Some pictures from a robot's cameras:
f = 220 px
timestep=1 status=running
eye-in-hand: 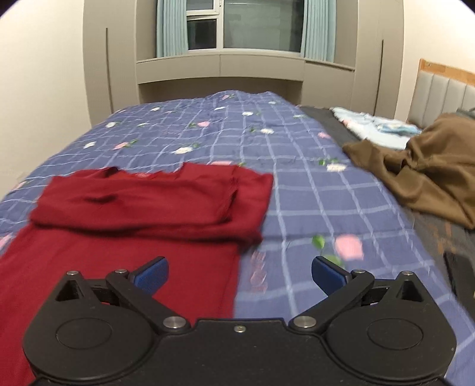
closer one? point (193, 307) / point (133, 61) point (193, 307)
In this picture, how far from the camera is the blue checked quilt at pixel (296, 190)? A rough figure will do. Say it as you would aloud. three hundred sixty-eight millimetres
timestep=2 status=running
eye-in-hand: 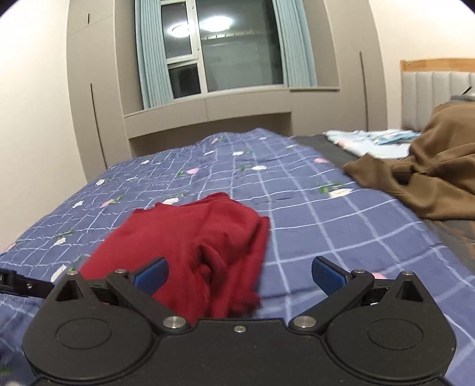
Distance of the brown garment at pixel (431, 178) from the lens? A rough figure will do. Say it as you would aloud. three hundred forty-one millimetres
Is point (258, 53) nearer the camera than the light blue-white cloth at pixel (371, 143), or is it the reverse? the light blue-white cloth at pixel (371, 143)
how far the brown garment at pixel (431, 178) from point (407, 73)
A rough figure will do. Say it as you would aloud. one thousand three hundred seventy-one millimetres
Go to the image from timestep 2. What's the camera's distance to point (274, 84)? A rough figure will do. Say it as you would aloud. two thousand two hundred fifty-three millimetres
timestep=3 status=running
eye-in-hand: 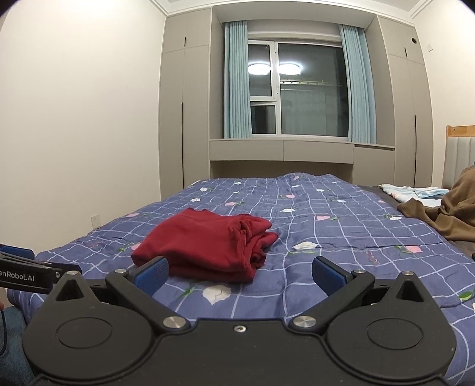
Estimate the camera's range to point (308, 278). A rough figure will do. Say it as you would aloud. three hundred millimetres
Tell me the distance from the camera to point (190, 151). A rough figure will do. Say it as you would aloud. two thousand ninety-eight millimetres
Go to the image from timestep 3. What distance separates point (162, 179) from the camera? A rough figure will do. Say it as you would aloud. two thousand two hundred eight millimetres
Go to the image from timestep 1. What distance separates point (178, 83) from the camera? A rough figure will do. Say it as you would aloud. one thousand six hundred thirty-three millimetres
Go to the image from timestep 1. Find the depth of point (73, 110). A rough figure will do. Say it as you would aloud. one thousand three hundred forty millimetres
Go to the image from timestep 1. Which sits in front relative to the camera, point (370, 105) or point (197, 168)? point (197, 168)
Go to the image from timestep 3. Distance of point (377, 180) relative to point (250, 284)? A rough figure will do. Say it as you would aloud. two thousand sixty-nine millimetres
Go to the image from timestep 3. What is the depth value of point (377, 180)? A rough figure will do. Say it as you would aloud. one thousand eight hundred seventy-three millimetres
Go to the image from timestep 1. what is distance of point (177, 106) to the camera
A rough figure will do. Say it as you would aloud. one thousand forty-four millimetres
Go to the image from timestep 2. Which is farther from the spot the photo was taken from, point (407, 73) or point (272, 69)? point (272, 69)
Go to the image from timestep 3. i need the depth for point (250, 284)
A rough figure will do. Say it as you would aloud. three hundred twenty-one millimetres
